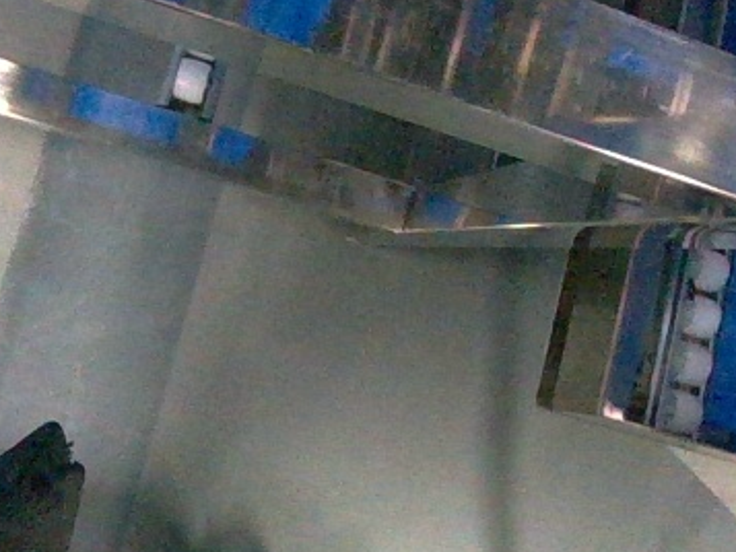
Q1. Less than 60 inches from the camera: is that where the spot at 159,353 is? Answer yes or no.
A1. Yes.

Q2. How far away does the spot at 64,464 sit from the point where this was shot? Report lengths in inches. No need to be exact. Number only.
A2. 4

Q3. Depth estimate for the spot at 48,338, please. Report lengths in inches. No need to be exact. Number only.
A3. 31

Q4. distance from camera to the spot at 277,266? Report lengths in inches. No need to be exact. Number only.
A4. 33

